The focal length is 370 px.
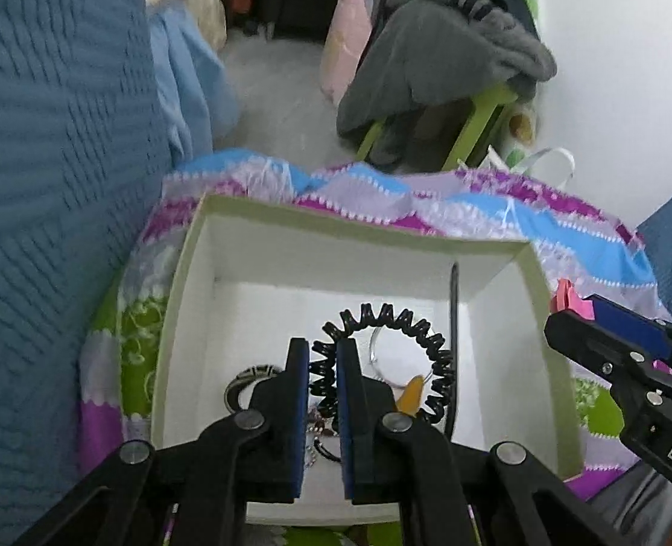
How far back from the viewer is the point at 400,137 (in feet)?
2.979

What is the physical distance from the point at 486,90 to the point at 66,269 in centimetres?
76.1

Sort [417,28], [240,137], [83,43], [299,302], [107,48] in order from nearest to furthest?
[83,43] < [107,48] < [299,302] < [417,28] < [240,137]

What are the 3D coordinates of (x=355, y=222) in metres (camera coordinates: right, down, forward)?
(0.012, -0.031, 0.230)

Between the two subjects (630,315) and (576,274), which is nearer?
(630,315)

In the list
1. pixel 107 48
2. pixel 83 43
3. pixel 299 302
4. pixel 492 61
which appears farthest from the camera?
pixel 492 61

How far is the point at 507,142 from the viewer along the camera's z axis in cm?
85.0

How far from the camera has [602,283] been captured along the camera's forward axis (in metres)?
0.431

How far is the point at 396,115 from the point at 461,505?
35.34 inches

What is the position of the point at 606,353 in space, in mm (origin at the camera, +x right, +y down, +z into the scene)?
(109, 33, 117)

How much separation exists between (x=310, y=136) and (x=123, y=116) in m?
0.918

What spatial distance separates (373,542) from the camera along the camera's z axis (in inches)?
8.58

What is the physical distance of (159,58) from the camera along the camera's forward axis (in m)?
0.277

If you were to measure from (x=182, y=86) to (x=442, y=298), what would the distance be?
369mm

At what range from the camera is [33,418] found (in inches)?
4.36

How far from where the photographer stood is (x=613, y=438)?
1.016 feet

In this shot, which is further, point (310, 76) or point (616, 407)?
point (310, 76)

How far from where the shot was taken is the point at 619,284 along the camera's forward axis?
427 millimetres

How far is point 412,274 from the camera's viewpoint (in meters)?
0.286

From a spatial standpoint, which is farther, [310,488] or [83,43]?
[310,488]

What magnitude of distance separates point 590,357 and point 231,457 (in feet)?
0.454

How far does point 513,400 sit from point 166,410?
24.3 centimetres

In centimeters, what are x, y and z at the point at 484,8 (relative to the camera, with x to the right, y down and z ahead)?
(30.7, -52.4, 56.3)
